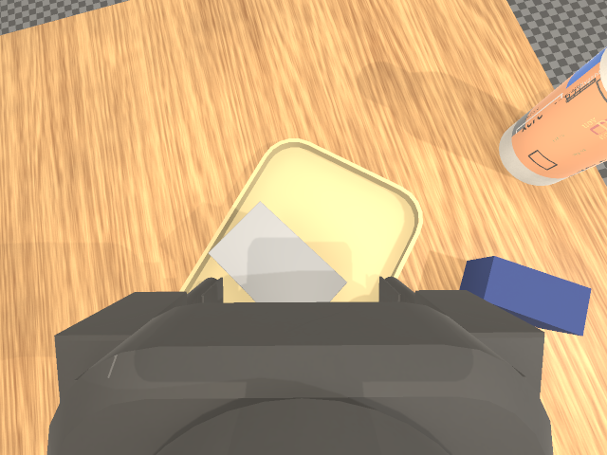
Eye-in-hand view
the spot at pixel column 92, row 278 or the spot at pixel column 559, row 159 nearer to camera
Answer: the spot at pixel column 559, row 159
In this image, which is closer: the block @ column 275, row 262 or the spot at pixel column 476, row 223?
Answer: the block @ column 275, row 262
Check whether the distance from the camera to the spot at pixel column 73, row 307 exceeds 10 cm.
Answer: yep
Does the spot at pixel column 542, row 301 appear deeper in the image than the spot at pixel column 307, row 45?
Answer: nope
